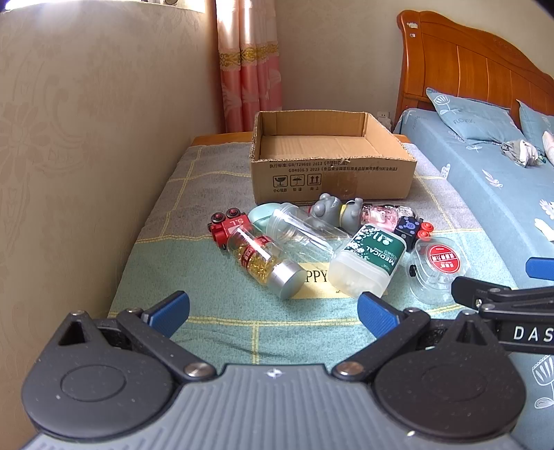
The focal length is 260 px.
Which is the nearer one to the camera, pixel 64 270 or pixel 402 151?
pixel 64 270

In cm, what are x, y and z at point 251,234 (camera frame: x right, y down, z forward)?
(-2.8, 0.2, 29.8)

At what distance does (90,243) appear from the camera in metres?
0.26

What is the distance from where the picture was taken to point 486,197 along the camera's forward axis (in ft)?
2.05

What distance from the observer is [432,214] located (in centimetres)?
37.0

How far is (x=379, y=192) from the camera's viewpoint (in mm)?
379

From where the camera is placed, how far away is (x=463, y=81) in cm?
101.8

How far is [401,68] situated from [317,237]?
140.0 centimetres

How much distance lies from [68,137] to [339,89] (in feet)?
4.89

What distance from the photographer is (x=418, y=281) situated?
26.0 cm

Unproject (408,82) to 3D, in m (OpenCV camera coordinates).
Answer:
(0.727, -0.825, 1.097)

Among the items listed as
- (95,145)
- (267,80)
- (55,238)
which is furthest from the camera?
(267,80)

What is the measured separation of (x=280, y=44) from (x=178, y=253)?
137.6 centimetres

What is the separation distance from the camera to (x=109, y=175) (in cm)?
29.9

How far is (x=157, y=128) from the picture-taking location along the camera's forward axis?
16.92 inches

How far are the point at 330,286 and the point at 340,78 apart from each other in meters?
1.43

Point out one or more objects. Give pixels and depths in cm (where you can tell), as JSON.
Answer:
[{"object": "pink curtain", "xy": [249, 66], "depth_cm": 70.5}, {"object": "green-labelled medical cotton swab tub", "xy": [367, 263], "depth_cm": 25.2}, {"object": "red label", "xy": [440, 268], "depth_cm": 24.4}, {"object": "clear jar", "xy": [298, 235]}, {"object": "red toy train", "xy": [227, 225], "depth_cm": 32.5}, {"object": "wall", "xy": [87, 138], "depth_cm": 24.1}]

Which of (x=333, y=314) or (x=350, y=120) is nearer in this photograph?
(x=333, y=314)
